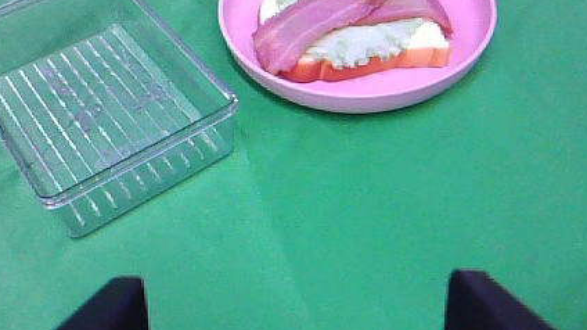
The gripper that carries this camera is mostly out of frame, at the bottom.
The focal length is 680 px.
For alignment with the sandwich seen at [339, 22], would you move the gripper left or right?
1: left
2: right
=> 2
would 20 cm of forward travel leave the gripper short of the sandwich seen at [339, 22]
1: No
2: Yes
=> 2
